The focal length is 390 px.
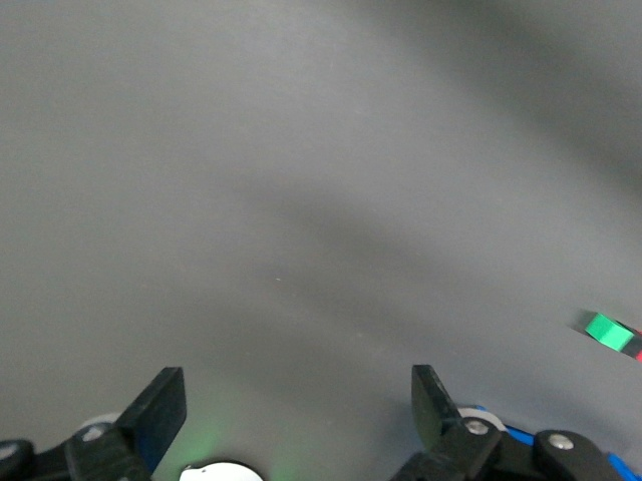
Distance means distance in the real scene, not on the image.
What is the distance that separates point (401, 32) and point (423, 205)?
0.23m

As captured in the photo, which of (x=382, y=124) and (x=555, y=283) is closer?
(x=382, y=124)

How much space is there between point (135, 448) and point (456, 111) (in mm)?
514

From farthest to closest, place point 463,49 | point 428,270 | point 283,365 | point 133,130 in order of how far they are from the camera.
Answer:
point 283,365 > point 428,270 > point 133,130 > point 463,49

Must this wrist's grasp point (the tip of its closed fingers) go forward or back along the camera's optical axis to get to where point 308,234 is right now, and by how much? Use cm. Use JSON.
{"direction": "forward", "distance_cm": 40.4}

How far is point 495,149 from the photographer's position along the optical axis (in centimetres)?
52.4

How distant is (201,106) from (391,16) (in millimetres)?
267

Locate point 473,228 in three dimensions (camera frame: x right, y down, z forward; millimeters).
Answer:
(217, -23, 561)

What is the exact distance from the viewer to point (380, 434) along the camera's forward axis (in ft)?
2.26

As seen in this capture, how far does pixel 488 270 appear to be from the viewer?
582 mm

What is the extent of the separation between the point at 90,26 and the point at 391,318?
57.1cm

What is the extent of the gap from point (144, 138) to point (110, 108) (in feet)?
0.18

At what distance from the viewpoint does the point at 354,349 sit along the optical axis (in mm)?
631

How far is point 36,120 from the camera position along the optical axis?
1.711ft

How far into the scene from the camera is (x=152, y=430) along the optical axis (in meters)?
0.12

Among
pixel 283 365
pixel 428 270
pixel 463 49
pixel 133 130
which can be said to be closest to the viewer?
pixel 463 49

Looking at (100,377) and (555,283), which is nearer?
(555,283)

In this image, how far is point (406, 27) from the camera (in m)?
0.48

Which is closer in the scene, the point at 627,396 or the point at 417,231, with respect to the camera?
the point at 417,231

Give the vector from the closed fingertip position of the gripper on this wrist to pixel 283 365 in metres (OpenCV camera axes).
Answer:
(-0.057, 0.138, 0.479)

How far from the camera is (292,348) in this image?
0.63 meters

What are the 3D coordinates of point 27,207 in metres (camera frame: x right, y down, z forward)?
(-0.433, -0.054, 0.562)

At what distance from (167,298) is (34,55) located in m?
0.37

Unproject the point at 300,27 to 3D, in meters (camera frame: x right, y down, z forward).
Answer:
(-0.029, -0.270, 0.479)

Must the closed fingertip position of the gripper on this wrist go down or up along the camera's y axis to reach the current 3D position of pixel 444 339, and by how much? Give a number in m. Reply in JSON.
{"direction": "down", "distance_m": 0.089}

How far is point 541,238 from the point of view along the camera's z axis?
1.852 ft

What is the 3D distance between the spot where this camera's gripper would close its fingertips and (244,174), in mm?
421
